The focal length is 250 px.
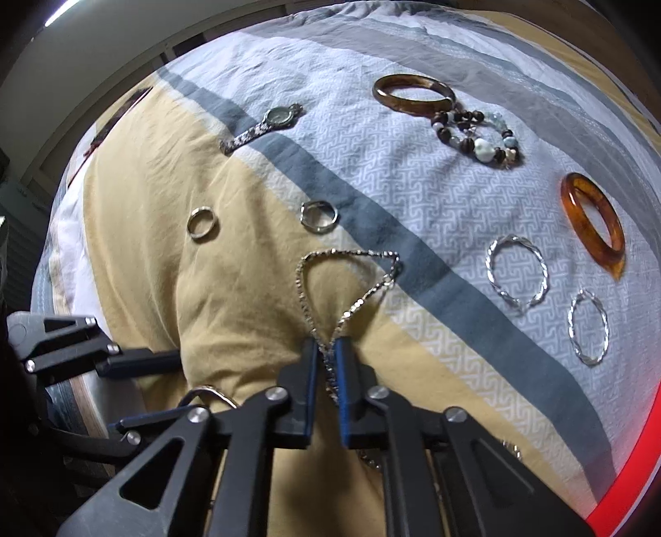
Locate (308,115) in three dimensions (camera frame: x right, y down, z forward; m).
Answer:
(-0.015, -0.126, 0.168)

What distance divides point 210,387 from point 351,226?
0.10 metres

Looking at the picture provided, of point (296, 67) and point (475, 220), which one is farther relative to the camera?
point (296, 67)

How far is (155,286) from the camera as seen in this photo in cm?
12.7

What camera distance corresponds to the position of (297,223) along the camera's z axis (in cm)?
12.9

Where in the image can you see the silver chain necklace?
(310,281)

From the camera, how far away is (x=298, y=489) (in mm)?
75

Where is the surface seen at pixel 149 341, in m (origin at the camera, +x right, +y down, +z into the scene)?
(-0.105, 0.037, 0.120)

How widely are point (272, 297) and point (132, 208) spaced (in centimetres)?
15.5

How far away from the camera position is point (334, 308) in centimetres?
11.1

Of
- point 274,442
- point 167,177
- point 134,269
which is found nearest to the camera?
point 274,442

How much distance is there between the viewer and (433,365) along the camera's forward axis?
0.09 m

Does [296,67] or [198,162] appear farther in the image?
[296,67]

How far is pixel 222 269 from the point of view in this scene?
0.395 feet

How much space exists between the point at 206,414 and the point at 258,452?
0.070ft

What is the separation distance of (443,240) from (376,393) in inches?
3.05

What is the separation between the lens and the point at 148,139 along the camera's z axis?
0.19m

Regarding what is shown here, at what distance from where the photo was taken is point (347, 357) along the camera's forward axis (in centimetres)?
9.6
